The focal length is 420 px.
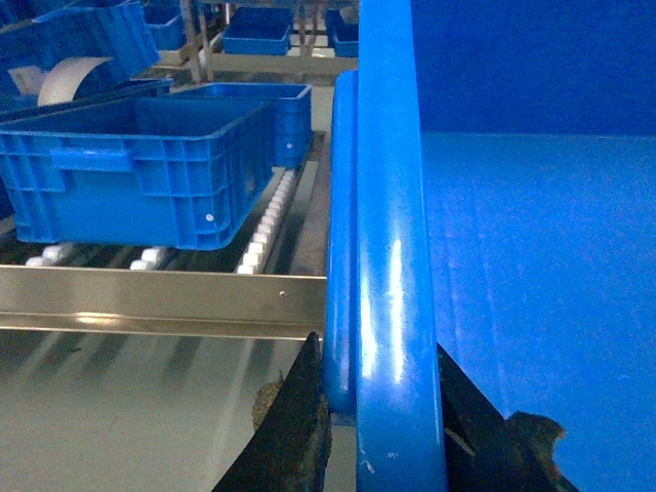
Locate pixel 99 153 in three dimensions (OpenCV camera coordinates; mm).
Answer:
(-306, -132, 533)

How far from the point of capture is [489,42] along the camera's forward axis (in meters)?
0.259

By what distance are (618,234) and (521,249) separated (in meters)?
0.071

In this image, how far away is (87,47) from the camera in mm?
956

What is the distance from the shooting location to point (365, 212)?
0.295ft

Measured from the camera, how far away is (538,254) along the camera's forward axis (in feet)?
0.846

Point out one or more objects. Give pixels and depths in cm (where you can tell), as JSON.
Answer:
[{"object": "white roll", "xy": [72, 76]}, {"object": "blue box", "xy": [154, 164], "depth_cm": 55.0}]

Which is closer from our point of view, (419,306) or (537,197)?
(419,306)

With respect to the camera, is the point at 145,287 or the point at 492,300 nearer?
the point at 492,300

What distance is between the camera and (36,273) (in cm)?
52.2

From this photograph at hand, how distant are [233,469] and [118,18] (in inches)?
47.00

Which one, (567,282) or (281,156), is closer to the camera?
(567,282)

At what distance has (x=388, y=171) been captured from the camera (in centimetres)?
9.3

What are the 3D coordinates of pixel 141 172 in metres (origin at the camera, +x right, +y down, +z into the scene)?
(-0.260, -0.111, 0.553)

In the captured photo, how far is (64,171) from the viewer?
21.93 inches

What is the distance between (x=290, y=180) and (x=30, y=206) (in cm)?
54.9

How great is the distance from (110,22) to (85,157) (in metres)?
0.636

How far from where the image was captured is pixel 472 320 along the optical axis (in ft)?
0.782
